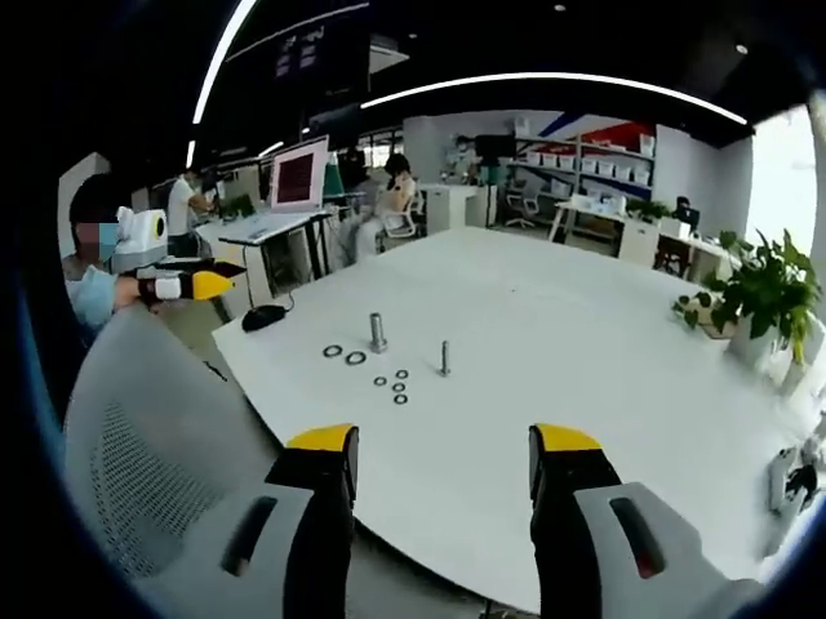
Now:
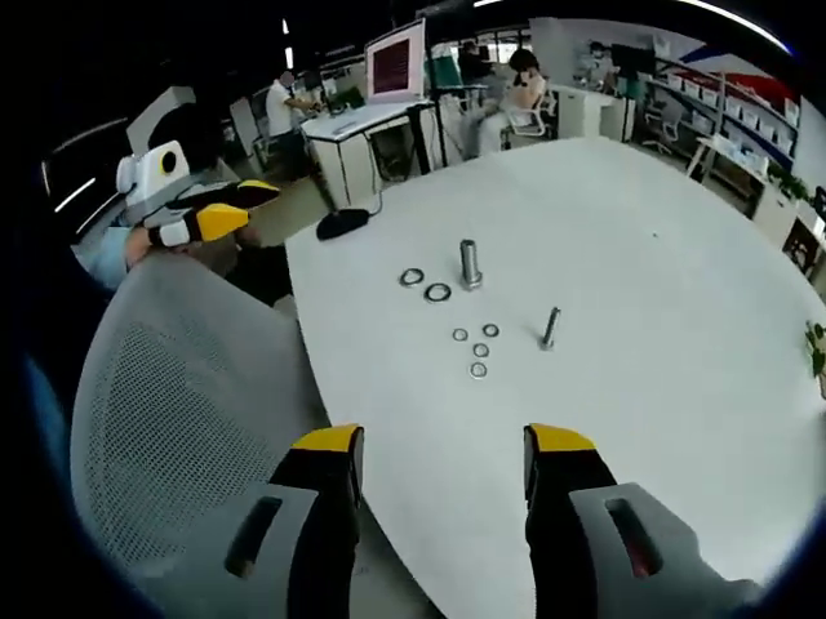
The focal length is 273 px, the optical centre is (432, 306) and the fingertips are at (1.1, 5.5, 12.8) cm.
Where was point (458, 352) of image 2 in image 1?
[381, 392]
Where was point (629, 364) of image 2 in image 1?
[512, 371]
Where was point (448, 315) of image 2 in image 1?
[367, 371]
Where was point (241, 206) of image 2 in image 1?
[225, 276]
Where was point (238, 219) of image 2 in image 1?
[224, 286]
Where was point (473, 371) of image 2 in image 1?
[397, 401]
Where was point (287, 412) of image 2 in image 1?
[252, 461]
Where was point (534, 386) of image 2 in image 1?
[445, 400]
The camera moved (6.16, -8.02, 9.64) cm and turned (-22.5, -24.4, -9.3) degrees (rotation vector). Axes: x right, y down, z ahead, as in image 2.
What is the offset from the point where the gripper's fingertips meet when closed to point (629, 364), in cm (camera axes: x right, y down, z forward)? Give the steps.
In image 1: (512, 371)
Lens distortion: too large to triangulate
Depth ≈ 24.3 cm
Right of the camera ≈ 22.1 cm
Down from the camera ≈ 6.5 cm
From the fingertips = (right, down, depth) − fingertips = (22.1, 6.5, 24.3) − (1.1, 5.5, 12.8) = (21.0, 1.0, 11.5) cm
Between the fingers? no
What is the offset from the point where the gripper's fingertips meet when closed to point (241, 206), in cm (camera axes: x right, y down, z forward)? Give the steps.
In image 1: (225, 276)
Lens distortion: too large to triangulate
Depth ≈ 21.0 cm
Right of the camera ≈ -19.1 cm
Down from the camera ≈ -10.0 cm
From the fingertips = (right, down, depth) − fingertips = (-19.1, -10.0, 21.0) − (1.1, 5.5, 12.8) = (-20.2, -15.5, 8.2) cm
Between the fingers? no
